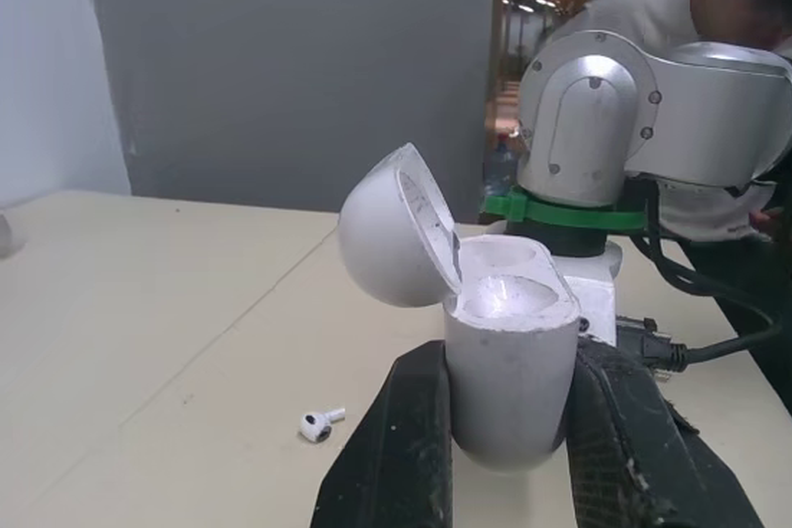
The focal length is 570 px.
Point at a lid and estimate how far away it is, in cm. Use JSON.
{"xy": [397, 230], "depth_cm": 8.6}
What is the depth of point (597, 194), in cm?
23.6
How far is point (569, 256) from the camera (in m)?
0.26
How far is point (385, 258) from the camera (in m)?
0.09
